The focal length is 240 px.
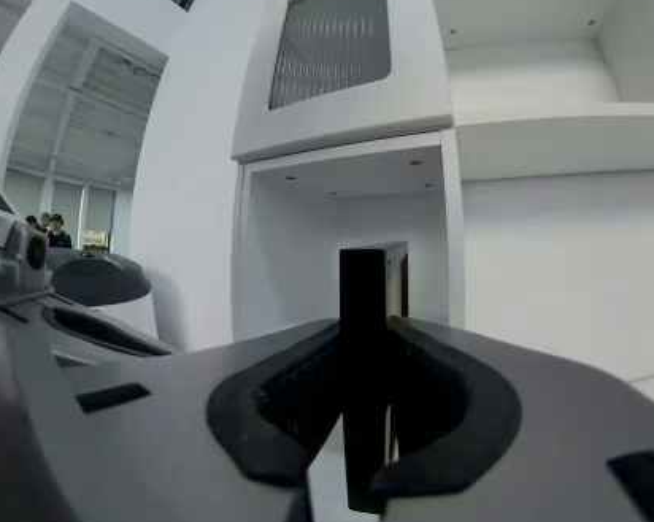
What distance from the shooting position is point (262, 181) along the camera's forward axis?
34.5cm

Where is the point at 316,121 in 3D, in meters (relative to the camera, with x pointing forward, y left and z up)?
(0.246, 0.017, 0.158)

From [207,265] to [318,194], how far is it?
0.526 metres

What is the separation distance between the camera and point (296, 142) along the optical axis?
264mm

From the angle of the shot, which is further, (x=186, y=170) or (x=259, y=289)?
(x=186, y=170)

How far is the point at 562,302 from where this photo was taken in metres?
0.322

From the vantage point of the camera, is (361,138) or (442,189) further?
(442,189)

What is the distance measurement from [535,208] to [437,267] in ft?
0.722

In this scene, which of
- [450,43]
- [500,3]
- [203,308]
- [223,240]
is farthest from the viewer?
[203,308]

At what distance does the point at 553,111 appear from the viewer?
0.428 feet

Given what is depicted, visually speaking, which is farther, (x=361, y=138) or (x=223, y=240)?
(x=223, y=240)

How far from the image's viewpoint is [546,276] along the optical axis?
33.4cm

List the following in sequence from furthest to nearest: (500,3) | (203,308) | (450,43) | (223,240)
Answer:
(203,308)
(223,240)
(450,43)
(500,3)

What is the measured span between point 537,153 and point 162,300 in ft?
4.209

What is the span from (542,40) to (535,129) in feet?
1.368

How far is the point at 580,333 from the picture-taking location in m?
0.306

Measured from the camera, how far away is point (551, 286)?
331 mm

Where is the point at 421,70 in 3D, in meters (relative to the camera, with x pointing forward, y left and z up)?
(0.178, -0.090, 0.190)

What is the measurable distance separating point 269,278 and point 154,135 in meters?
1.296

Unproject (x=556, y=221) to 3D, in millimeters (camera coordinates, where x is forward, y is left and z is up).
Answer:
(313, -412, 49)

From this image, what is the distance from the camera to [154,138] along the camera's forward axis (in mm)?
1080

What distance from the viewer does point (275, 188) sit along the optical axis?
14.60 inches

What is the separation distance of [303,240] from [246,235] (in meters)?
0.134
